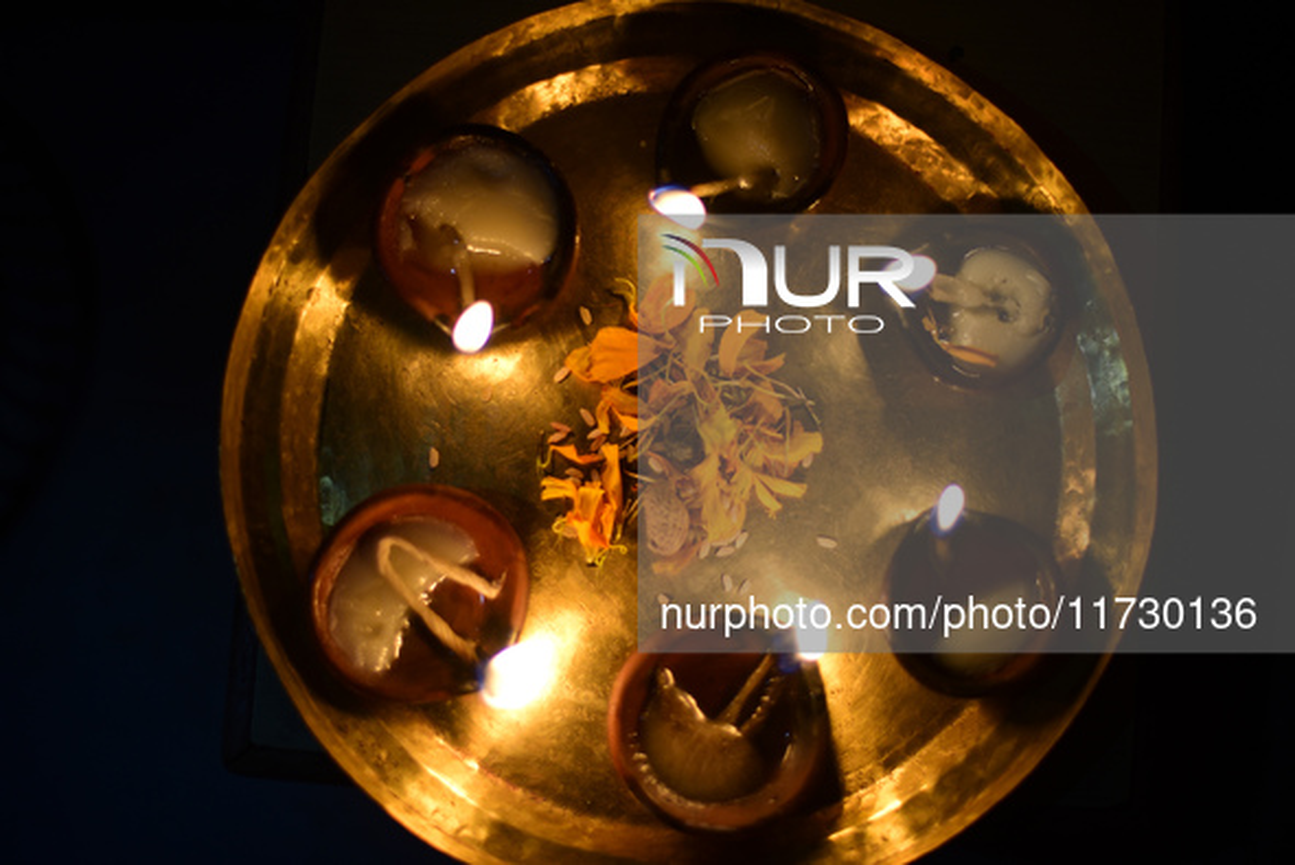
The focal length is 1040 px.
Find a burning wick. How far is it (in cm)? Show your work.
Position in the image: (711, 189)
Opposite edges: (654, 209), (776, 176)
Apparent span = sqrt((776 - 654)^2 + (209 - 176)^2) = 126 px
Actual span: about 3.8 cm
Distance from the camera = focal length * actual span / apparent span = 1040 * 3.8 / 126 = 31.4 cm
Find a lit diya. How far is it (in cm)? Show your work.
Position in the image: (476, 233)
Opposite edges: (456, 344), (498, 130)
Apparent span = sqrt((498 - 456)^2 + (344 - 130)^2) = 218 px
Actual span: about 6.4 cm
Distance from the camera = focal length * actual span / apparent span = 1040 * 6.4 / 218 = 30.5 cm
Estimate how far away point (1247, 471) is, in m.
0.391
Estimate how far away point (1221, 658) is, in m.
0.416
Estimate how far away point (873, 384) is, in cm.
32.4
